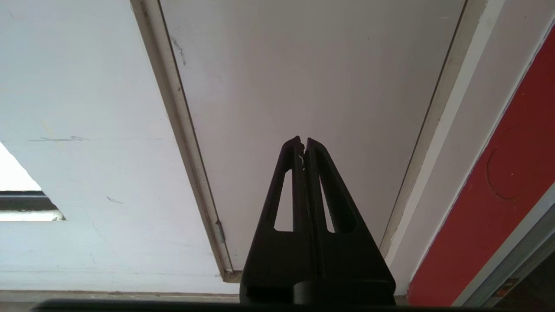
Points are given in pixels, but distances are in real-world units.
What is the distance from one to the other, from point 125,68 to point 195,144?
206mm

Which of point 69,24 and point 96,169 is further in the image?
point 96,169

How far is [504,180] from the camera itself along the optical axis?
1.699ft

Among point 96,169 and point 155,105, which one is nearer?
point 155,105

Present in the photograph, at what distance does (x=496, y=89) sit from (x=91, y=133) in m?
0.79

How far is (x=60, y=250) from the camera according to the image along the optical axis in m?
0.89

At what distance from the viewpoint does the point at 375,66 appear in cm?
51.1

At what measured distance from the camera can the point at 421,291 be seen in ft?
2.78

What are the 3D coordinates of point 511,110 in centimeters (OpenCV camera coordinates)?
(41.7, -8.8, 50.1)

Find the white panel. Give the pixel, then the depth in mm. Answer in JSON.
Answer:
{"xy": [304, 78], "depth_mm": 529}

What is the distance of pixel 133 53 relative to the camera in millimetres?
481

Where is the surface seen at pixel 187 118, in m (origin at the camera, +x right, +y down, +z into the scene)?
(-0.190, -0.086, 0.594)

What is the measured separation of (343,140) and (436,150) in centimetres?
19.7

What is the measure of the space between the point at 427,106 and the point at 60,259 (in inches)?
46.14

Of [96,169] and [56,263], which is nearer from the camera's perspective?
[96,169]

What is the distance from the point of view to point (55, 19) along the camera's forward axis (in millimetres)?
450

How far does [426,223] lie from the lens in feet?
2.41

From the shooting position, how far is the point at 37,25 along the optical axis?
458 mm
